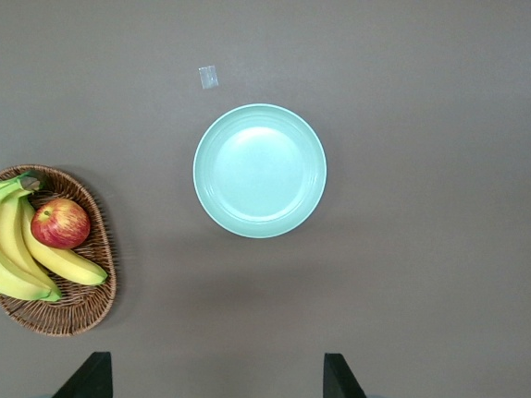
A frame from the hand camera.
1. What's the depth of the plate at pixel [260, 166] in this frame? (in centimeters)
around 54.7cm
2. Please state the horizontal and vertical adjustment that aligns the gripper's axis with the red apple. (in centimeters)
24.6cm to the left / 3.5cm up
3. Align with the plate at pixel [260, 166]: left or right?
right
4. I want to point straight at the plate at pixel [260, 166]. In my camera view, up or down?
up
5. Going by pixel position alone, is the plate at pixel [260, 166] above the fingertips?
yes
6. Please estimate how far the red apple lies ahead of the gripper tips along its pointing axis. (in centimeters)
around 34.4cm
